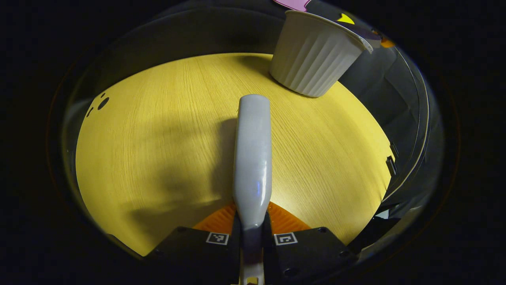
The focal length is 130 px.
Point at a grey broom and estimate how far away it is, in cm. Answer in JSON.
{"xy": [253, 154], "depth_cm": 11.2}
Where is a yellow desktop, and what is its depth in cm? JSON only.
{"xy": [158, 138], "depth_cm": 14.1}
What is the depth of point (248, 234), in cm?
8.4
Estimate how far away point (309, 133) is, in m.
0.19
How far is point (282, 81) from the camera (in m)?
0.23
